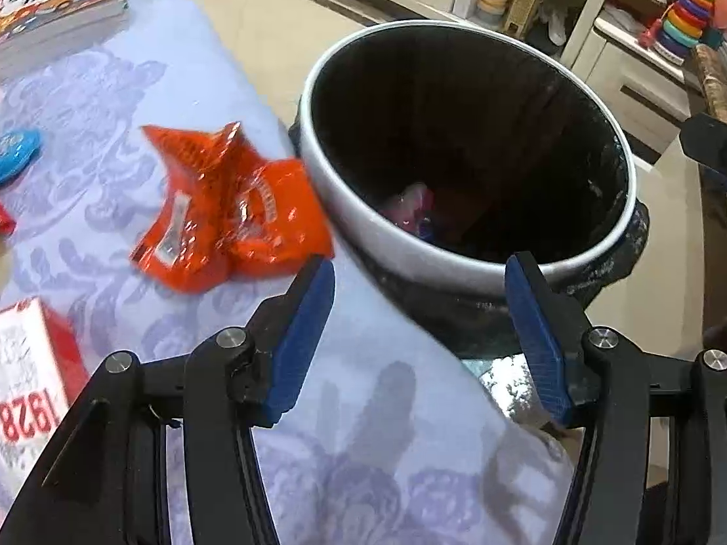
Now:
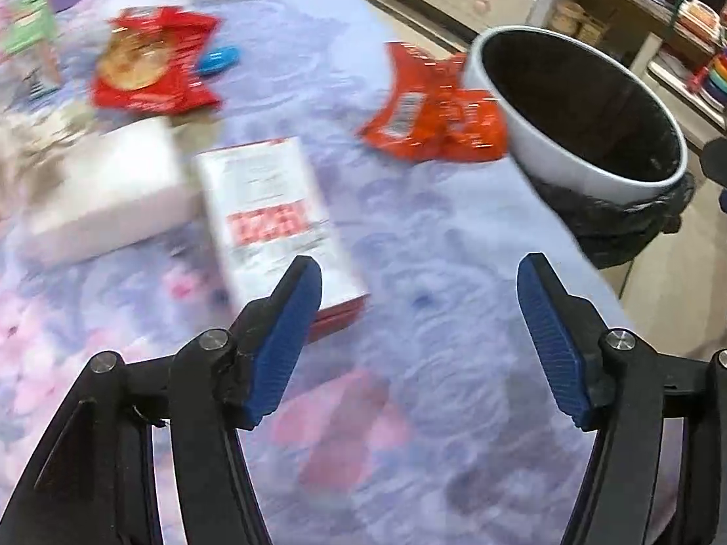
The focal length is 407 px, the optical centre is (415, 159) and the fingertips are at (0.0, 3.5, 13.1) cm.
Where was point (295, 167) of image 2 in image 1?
[40, 342]
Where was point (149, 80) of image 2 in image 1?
out of view
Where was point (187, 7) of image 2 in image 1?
out of view
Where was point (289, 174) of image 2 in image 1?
[36, 352]
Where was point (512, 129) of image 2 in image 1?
[344, 209]
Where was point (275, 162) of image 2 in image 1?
[24, 336]
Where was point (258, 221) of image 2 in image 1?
[18, 412]
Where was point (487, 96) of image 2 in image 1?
[305, 168]
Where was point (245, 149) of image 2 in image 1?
out of view
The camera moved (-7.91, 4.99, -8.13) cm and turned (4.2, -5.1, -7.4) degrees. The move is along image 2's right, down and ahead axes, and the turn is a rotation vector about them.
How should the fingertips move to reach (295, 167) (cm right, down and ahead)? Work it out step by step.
In image 1: (40, 342)
Lens distortion: too large to triangulate
Depth by eye ≈ 17.2 cm
Right of the camera = (x - centre x) · depth / focal length = (295 - 415) · 17.2 / 407 = -5.1 cm
Down from the camera = (y - centre y) · depth / focal length = (167 - 159) · 17.2 / 407 = 0.3 cm
Offset = (right, down, depth) - fingertips = (-5.1, 0.3, 17.2) - (0.0, 3.5, 13.1) = (-5.1, -3.2, 4.1) cm
Would the fingertips close on that exact spot? no
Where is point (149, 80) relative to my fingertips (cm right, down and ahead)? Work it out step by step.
In image 1: out of view, so can't triangulate
Depth by eye ≈ 18.8 cm
Right of the camera ≈ -14.8 cm
Down from the camera ≈ -4.4 cm
Offset = (right, down, depth) - fingertips = (-14.8, -4.4, 18.8) - (0.0, 3.5, 13.1) = (-14.8, -7.9, 5.7) cm
Would the fingertips close on that exact spot? no
